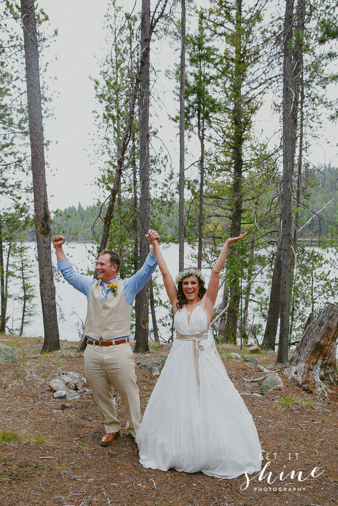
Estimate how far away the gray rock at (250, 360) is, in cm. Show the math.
Opposite edges: (243, 356), (258, 363)
Actual span ≈ 41.0 cm
Span in the image = sqrt((258 - 243)^2 + (363 - 356)^2) = 17 px
Focal length ≈ 360 px
Depth = focal length * actual span / span in the image = 360 * 41.0 / 17 = 868.2 cm
